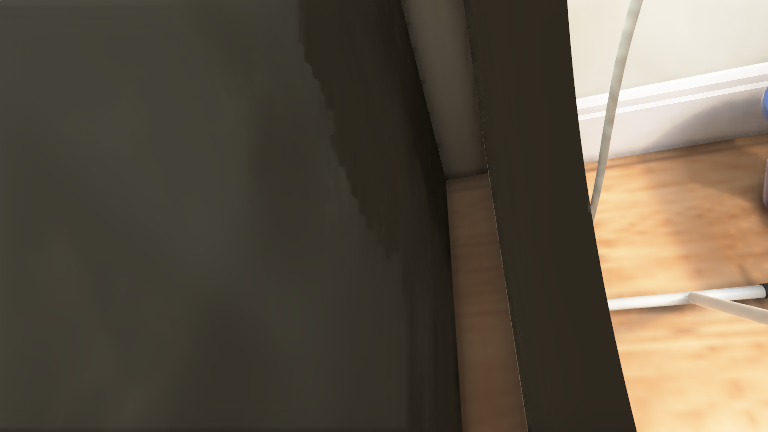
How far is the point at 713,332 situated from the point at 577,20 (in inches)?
26.05

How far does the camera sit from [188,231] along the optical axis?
175 mm

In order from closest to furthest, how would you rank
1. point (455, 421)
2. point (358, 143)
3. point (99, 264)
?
point (99, 264) < point (358, 143) < point (455, 421)

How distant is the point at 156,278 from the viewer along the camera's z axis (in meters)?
0.155

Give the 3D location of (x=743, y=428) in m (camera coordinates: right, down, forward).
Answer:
(0.599, 0.354, 0.741)

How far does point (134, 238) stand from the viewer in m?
0.148

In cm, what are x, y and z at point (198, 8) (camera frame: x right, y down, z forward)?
(-8.5, -9.5, 20.4)

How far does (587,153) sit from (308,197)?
104.3cm

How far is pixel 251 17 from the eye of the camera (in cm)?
25.3

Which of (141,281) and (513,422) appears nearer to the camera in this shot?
(141,281)

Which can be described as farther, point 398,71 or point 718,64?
point 718,64

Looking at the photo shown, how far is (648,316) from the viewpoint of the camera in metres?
0.893

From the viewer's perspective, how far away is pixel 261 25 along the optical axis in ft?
0.867

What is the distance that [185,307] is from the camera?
167 millimetres

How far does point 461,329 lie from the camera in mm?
985

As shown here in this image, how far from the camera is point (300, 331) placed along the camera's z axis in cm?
25.6

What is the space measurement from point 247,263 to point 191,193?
47 millimetres

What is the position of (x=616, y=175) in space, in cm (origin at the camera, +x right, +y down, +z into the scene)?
(58.7, -10.2, 112.4)

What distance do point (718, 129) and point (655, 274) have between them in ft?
1.405

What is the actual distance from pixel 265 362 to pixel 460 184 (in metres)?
1.082

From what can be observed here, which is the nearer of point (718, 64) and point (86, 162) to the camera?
point (86, 162)

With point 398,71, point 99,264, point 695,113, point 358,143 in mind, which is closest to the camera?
point 99,264

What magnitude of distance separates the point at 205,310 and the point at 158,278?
28 millimetres
